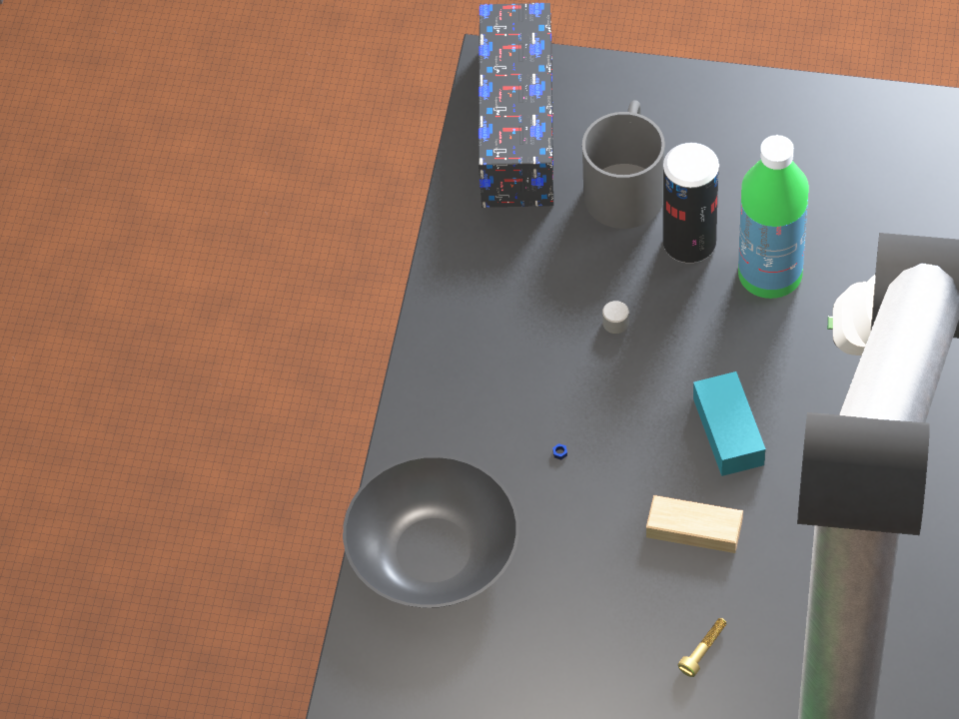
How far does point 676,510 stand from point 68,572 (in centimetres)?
125.5

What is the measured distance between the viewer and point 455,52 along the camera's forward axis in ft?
14.373

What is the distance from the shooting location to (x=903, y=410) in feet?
7.162

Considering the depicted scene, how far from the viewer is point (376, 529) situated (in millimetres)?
2924

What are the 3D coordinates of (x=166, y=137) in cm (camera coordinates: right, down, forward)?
(-43.4, -30.8, 432.1)

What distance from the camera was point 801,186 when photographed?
2.949 m

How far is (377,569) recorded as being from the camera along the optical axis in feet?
9.513

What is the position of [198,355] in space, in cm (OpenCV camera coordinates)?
(-37.1, -0.6, 411.7)

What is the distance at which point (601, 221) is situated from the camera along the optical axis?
3.121 metres

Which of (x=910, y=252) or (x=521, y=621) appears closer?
(x=910, y=252)

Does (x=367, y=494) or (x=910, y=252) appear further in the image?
(x=367, y=494)

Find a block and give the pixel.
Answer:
(728,423)

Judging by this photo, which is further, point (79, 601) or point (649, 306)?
point (79, 601)

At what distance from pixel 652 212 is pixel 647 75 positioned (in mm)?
184

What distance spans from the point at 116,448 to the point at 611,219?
1.139 m

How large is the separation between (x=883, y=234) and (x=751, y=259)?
1.978 ft

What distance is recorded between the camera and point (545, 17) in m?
3.181

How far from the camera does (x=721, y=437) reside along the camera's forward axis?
2943 millimetres

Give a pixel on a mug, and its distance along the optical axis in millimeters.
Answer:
(623, 169), 3155 millimeters
